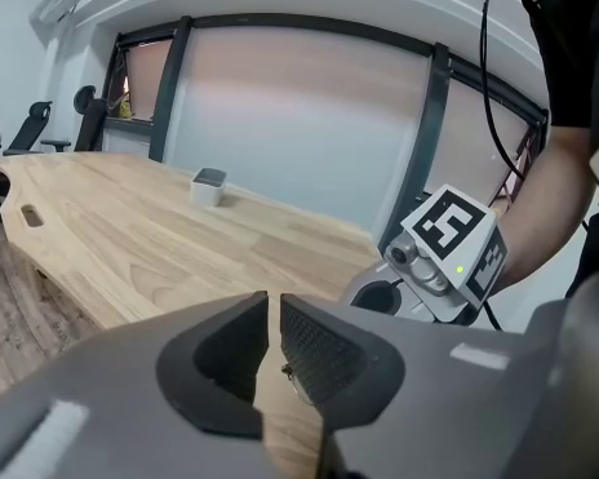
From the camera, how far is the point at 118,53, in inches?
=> 32.3 in
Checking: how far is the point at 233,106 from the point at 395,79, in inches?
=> 40.4 in
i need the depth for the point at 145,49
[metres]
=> 0.883 m
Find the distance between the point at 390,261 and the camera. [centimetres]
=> 21.3 cm
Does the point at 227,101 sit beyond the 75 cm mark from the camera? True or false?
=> True
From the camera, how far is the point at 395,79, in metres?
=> 0.842 m
